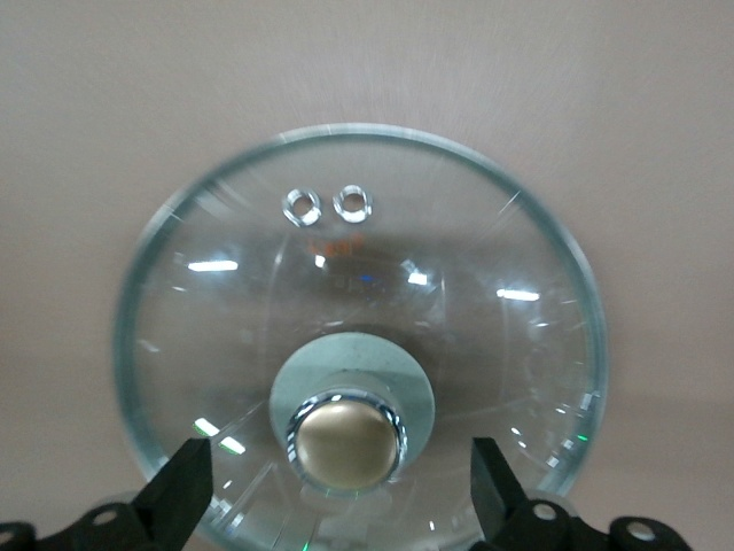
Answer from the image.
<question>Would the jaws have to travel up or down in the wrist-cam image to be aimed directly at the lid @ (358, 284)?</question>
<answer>up</answer>
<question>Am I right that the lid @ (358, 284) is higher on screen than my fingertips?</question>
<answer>yes</answer>
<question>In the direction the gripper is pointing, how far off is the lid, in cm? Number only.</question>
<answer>4.4</answer>
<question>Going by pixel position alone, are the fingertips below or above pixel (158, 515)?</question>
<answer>above</answer>
